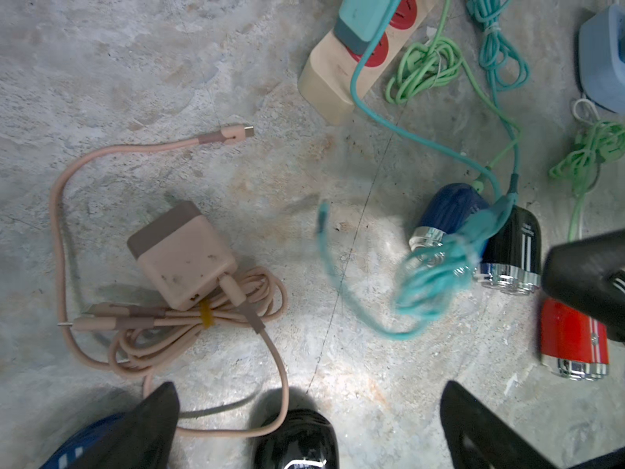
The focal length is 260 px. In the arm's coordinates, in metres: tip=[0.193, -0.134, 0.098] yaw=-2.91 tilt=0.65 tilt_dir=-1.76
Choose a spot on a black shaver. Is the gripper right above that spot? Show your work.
Black shaver: at (513, 245)
Spot straight below the gripper: (273, 340)
Offset right in the image ~ 0.195 m
Offset up in the image ~ 0.061 m
Image right, in the arm's axes = (cos(yaw), sin(yaw)) = (cos(-2.91), sin(-2.91)) = (-0.973, -0.230)
Image up, in the arm's axes = (-sin(yaw), cos(yaw)) = (0.230, -0.973)
Move = offset right * image right + offset up * image up = 0.195 * (-0.973, -0.230) + 0.061 * (0.230, -0.973) = (-0.176, -0.104) m
New position = tip + move = (0.193, -0.134) + (-0.176, -0.104) = (0.017, -0.238) m
Distance to move = sqrt((-0.176)**2 + (-0.104)**2) = 0.204 m
Lined up (within 0.02 m)? 0.204 >= 0.02, so no
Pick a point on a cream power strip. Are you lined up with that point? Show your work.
Cream power strip: at (328, 81)
Spot straight below the gripper: (273, 340)
Offset right in the image ~ 0.035 m
Offset up in the image ~ 0.165 m
Image right, in the arm's axes = (cos(yaw), sin(yaw)) = (cos(-2.91), sin(-2.91)) = (-0.973, -0.230)
Image up, in the arm's axes = (-sin(yaw), cos(yaw)) = (0.230, -0.973)
Move = offset right * image right + offset up * image up = 0.035 * (-0.973, -0.230) + 0.165 * (0.230, -0.973) = (0.004, -0.169) m
New position = tip + move = (0.193, -0.134) + (0.004, -0.169) = (0.197, -0.303) m
Distance to move = sqrt(0.004**2 + (-0.169)**2) = 0.169 m
Lined up (within 0.02 m)? 0.169 >= 0.02, so no
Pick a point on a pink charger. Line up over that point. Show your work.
Pink charger: at (182, 253)
Spot straight below the gripper: (273, 340)
Offset right in the image ~ -0.052 m
Offset up in the image ~ 0.049 m
Image right, in the arm's axes = (cos(yaw), sin(yaw)) = (cos(-2.91), sin(-2.91)) = (-0.973, -0.230)
Image up, in the arm's axes = (-sin(yaw), cos(yaw)) = (0.230, -0.973)
Move = offset right * image right + offset up * image up = -0.052 * (-0.973, -0.230) + 0.049 * (0.230, -0.973) = (0.062, -0.036) m
New position = tip + move = (0.193, -0.134) + (0.062, -0.036) = (0.255, -0.170) m
Distance to move = sqrt(0.062**2 + (-0.036)**2) = 0.072 m
Lined up before the move (within 0.02 m)? 0.072 >= 0.02, so no
